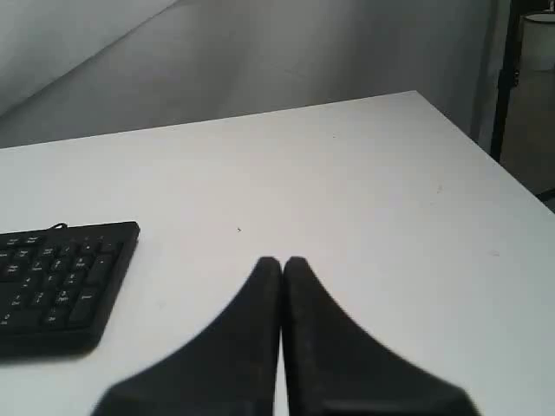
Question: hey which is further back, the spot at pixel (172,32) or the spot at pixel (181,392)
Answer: The spot at pixel (172,32) is the more distant one.

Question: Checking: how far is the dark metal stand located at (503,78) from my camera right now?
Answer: 0.766 metres or so.

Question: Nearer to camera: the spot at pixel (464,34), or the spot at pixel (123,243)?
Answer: Should be the spot at pixel (123,243).

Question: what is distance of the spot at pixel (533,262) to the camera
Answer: 0.327 metres from the camera.

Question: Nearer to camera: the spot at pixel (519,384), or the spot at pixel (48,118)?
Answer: The spot at pixel (519,384), it seems.

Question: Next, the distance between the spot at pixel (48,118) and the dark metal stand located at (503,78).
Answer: 0.821 metres or so.

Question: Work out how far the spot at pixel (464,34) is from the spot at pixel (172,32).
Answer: Around 0.518 metres.

